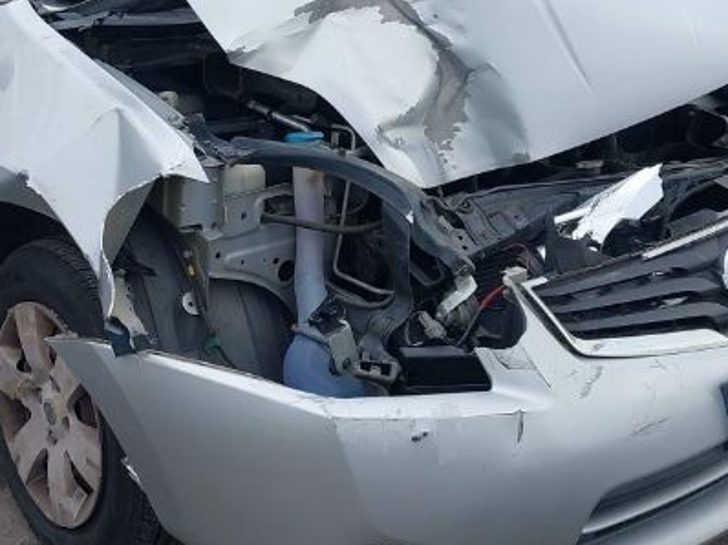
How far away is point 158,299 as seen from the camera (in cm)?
241

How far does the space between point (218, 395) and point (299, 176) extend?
483mm

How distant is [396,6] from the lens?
2.77 metres

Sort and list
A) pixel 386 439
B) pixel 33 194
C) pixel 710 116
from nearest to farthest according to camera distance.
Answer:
pixel 386 439
pixel 33 194
pixel 710 116

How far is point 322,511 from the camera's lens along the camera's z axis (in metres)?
2.20

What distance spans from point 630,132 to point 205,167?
1.27 metres

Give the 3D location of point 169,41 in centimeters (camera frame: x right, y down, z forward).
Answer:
(-45, -54, 290)

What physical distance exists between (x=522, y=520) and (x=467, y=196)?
70cm

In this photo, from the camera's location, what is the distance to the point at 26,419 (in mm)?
2921

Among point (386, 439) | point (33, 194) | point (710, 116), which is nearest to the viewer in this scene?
point (386, 439)

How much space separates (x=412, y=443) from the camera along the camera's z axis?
2.16 meters

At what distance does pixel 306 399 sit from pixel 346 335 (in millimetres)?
192

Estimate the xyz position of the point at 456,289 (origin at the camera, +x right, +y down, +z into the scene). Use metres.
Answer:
(0.17, 0.03, 2.32)

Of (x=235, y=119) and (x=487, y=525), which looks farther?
(x=235, y=119)

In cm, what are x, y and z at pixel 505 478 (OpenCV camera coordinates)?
(24, 34, 219)

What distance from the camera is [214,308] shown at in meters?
2.46

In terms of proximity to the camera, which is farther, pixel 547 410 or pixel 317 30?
pixel 317 30

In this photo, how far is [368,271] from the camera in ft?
8.28

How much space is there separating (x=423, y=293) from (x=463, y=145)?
1.14ft

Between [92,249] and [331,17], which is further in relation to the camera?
[331,17]

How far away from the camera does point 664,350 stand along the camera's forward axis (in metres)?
2.37

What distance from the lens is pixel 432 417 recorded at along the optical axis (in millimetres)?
2164

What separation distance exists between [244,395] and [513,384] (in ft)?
1.52
